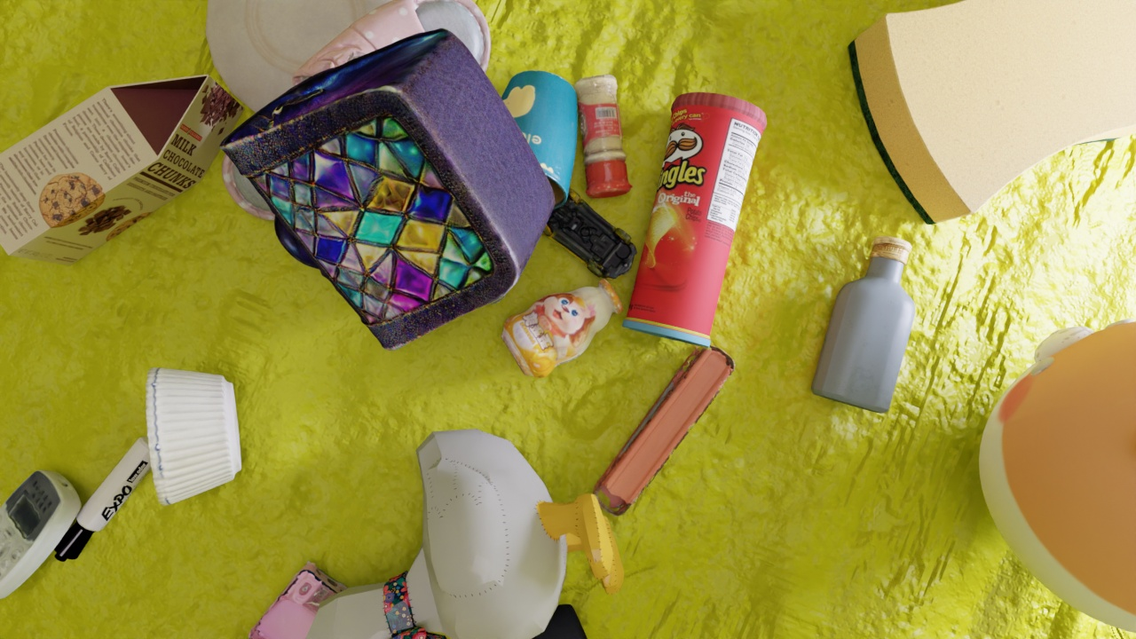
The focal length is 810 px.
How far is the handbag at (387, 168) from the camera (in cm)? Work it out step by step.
Edges: (328, 69), (484, 305)
Real size across the line of sight ≈ 22.6 cm
Size in pixels = √((484 - 328)² + (305 - 69)²) = 283 px
Distance from the camera = focal length · real size / size in pixels = 810 · 22.6 / 283 = 64.7 cm
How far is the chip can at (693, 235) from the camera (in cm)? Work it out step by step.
Edges: (724, 95), (667, 338)
Real size across the line of sight ≈ 22.6 cm
Size in pixels = √((724 - 667)² + (338 - 95)²) = 250 px
Distance from the camera = focal length · real size / size in pixels = 810 · 22.6 / 250 = 73.2 cm
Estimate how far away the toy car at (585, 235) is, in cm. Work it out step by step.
Edges: (556, 206), (629, 269)
Real size across the line of sight ≈ 9.0 cm
Size in pixels = √((629 - 556)² + (269 - 206)²) = 96 px
Distance from the camera = focal length · real size / size in pixels = 810 · 9.0 / 96 = 75.9 cm
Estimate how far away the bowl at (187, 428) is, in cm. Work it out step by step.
Edges: (173, 368), (173, 503)
Real size across the line of sight ≈ 11.4 cm
Size in pixels = 503 - 368 = 135 px
Distance from the camera = focal length · real size / size in pixels = 810 · 11.4 / 135 = 68.4 cm
